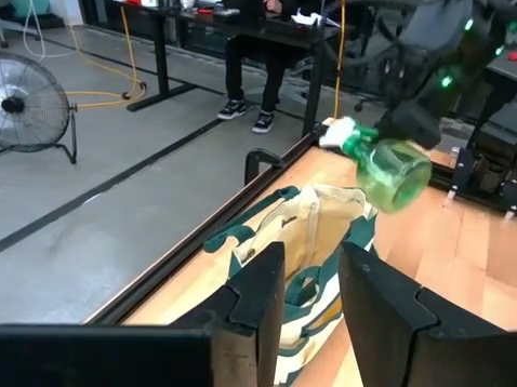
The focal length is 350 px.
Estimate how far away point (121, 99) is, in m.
3.016
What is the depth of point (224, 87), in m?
3.484
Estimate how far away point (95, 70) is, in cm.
351.8
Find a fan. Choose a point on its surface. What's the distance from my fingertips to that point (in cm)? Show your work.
Where the fingertips would meet: pixel (310, 257), depth ~ 11.0 cm
Fan: pixel (16, 109), depth ~ 200.9 cm
Forward = object depth - fingertip depth = 200.9 - 11.0 = 189.9 cm
Right of the fingertips ~ -152.6 cm
Down from the fingertips ~ -51.9 cm
Distance = sqrt(forward**2 + right**2 + down**2) = sqrt(189.9**2 + (-152.6)**2 + (-51.9)**2) = 249.1 cm
